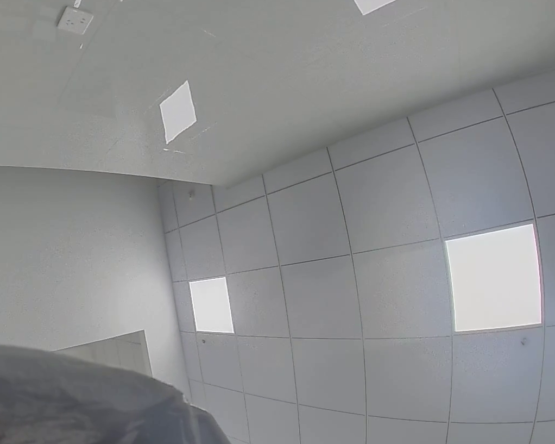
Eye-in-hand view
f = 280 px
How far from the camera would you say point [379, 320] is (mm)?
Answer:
about 1886 millimetres
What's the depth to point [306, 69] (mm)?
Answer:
about 1234 millimetres
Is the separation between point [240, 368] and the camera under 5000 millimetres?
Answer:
yes
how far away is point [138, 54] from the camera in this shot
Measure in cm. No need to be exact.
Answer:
about 85 centimetres
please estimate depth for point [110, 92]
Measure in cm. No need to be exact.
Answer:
about 97 centimetres
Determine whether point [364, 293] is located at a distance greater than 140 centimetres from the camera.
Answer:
yes
